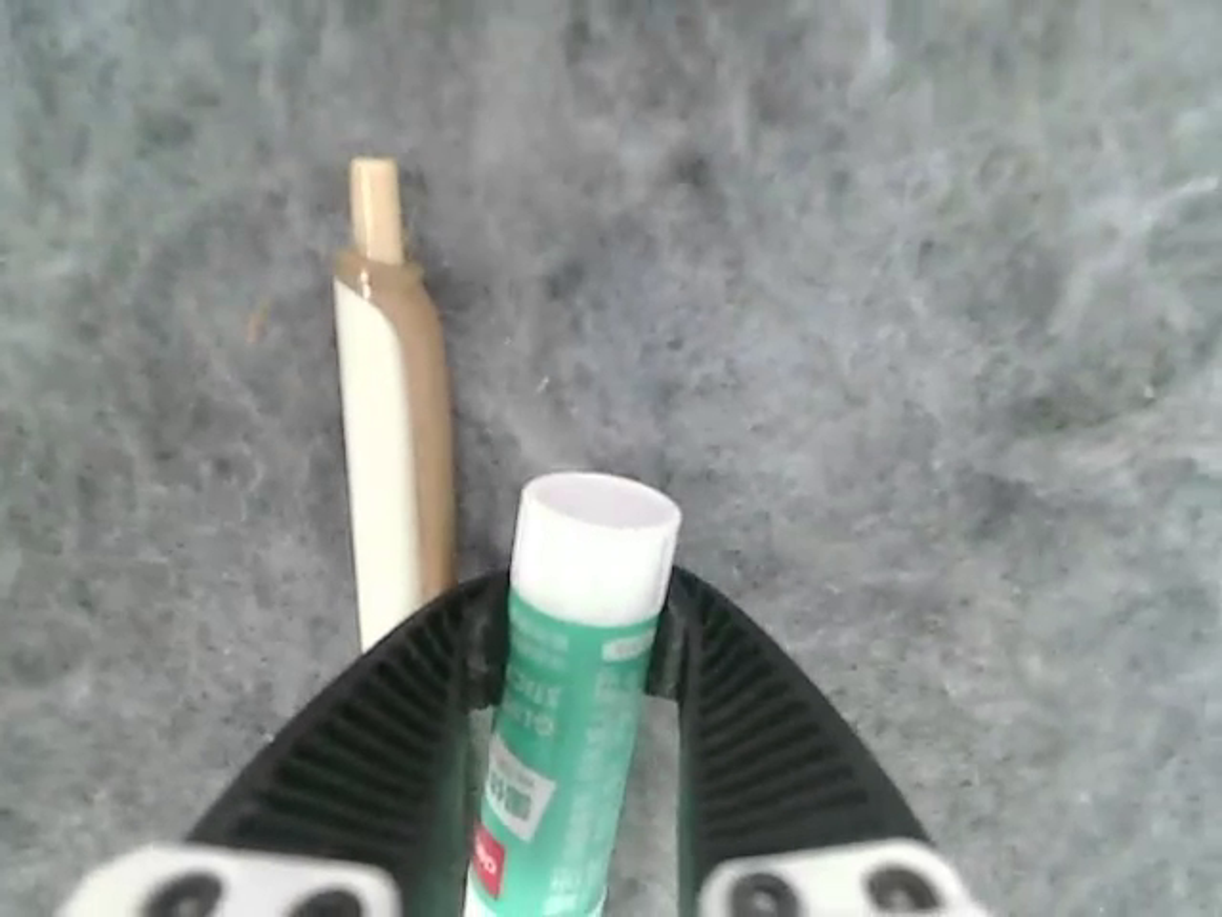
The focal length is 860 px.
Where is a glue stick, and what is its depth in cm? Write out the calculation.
Location: (575, 738)
Opposite edges: (505, 691), (641, 709)
Span in pixels = √((641 - 505)² + (709 - 691)²) = 137 px
True span ≈ 1.9 cm
Distance = focal length · true span / span in pixels = 860 · 1.9 / 137 = 11.9 cm
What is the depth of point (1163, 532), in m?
0.13
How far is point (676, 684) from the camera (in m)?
0.12
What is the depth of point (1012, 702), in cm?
13.8
